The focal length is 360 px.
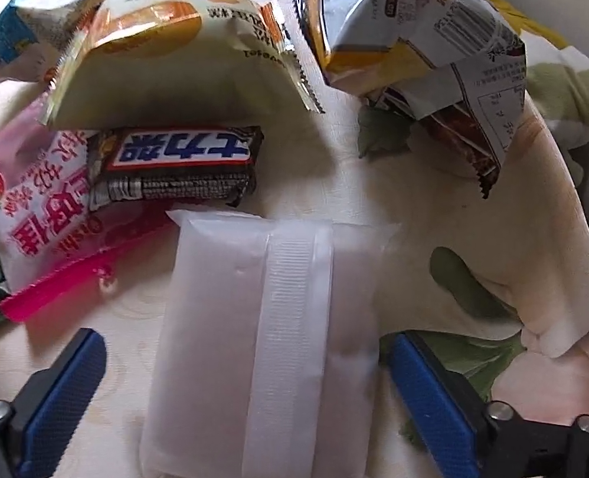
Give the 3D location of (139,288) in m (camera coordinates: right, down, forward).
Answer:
(-0.062, 0.020, 0.137)

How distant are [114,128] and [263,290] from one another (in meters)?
0.094

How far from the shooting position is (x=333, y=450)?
0.299 feet

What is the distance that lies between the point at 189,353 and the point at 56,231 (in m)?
0.087

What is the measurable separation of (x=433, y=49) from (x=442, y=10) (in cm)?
1.6

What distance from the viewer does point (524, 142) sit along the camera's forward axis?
0.486ft

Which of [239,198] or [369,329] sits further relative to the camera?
[239,198]

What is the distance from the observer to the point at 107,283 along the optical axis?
0.450 feet

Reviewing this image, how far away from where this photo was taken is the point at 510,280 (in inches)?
5.20

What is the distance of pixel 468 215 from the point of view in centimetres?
14.4

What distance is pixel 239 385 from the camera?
0.310 feet

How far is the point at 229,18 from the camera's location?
131 mm

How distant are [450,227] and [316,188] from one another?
0.060 metres

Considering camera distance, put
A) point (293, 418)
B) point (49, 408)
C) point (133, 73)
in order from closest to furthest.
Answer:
point (49, 408)
point (293, 418)
point (133, 73)

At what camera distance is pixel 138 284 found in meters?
0.137

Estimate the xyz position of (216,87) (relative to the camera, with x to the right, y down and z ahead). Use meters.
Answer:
(-0.031, -0.063, 0.139)

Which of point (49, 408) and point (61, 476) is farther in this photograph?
point (61, 476)

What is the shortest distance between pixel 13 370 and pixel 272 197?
14.5cm

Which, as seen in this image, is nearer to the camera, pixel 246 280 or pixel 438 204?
pixel 246 280

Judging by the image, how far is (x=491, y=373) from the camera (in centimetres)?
11.9

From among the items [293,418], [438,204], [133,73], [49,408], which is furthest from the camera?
[438,204]

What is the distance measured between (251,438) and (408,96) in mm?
138

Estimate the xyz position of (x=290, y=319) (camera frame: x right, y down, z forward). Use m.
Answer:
(-0.001, 0.022, 0.100)
